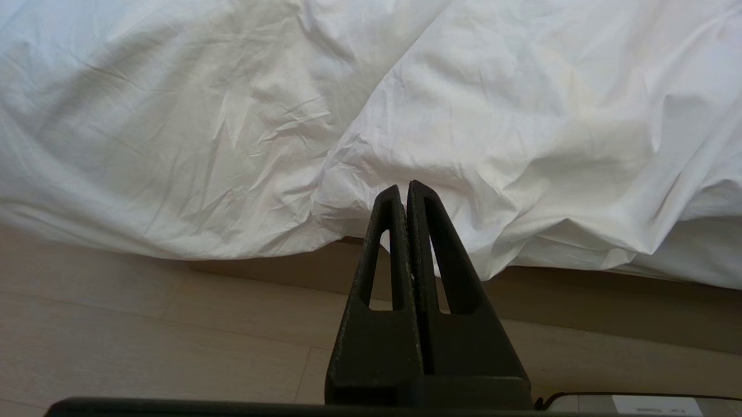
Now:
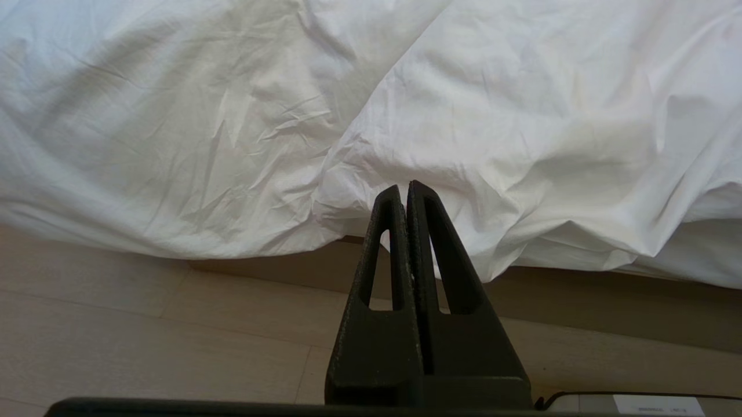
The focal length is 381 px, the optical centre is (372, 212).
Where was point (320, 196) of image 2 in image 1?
[319, 197]
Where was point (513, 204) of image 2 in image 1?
[510, 202]
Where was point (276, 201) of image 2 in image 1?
[275, 202]
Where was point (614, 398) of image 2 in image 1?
[613, 399]
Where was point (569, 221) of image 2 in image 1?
[566, 219]
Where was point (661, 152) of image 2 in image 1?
[657, 151]
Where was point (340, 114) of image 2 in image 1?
[340, 116]
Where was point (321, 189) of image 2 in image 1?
[320, 189]
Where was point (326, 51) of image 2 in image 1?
[326, 53]
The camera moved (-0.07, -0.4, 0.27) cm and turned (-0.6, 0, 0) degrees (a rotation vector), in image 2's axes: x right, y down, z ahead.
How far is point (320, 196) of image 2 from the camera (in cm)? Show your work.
In image 1: (319, 197)
Lens distortion: small
With the camera's turn undone = (319, 197) rotated by (0.6, 0, 0) degrees = (319, 193)
Parallax in y = 193 - 196 = -3 px, too small to triangulate
Depth by eye ≈ 39.5 cm
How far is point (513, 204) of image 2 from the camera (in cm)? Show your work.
In image 1: (510, 202)
Lens distortion: small
With the camera's turn undone = (510, 202) rotated by (0.6, 0, 0) degrees = (510, 198)
Parallax in y = 198 - 204 = -6 px, too small to triangulate
Depth by eye ≈ 24.4 cm
